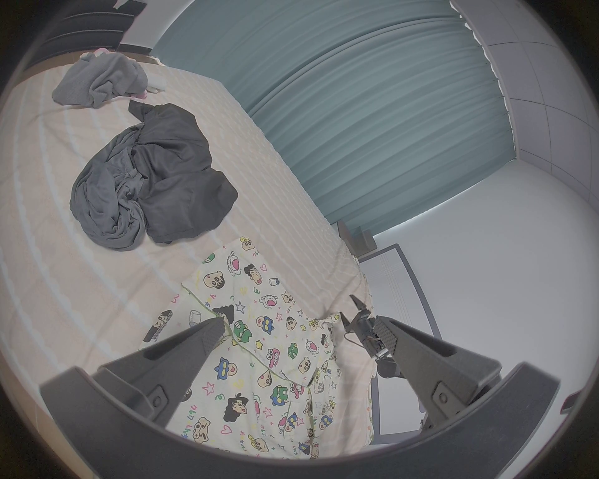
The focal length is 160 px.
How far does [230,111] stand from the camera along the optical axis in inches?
28.54

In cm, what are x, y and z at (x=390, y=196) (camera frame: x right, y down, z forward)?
(92.2, -43.1, 146.6)

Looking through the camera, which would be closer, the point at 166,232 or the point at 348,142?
the point at 166,232

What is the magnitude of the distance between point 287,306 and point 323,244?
58.7 cm

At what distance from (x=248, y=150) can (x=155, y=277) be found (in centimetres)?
70.9

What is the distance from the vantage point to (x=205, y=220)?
31.5 cm

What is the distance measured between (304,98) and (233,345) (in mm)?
1593

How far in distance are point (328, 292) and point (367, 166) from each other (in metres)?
1.21

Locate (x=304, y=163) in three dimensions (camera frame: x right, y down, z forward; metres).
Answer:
(0.053, -0.697, 1.407)

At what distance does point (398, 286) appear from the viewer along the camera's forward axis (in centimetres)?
110.0

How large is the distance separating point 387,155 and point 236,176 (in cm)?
135.0

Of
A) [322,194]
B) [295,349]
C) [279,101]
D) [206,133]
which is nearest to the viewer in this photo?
[295,349]

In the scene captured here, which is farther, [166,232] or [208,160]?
[208,160]

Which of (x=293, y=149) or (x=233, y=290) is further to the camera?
(x=293, y=149)

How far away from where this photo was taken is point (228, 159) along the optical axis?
21.14 inches

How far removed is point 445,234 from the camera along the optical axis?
3.695 ft

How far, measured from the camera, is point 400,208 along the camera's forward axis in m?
1.52

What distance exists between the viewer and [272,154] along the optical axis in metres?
0.98

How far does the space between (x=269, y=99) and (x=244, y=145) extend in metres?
0.82

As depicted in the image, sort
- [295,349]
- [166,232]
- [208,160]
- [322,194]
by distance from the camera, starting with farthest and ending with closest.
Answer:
[322,194] > [295,349] > [208,160] > [166,232]

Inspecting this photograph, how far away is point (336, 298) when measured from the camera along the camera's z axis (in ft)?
2.45

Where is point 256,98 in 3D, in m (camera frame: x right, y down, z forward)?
(-0.360, -1.201, 1.082)

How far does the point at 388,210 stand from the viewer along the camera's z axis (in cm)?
156.4
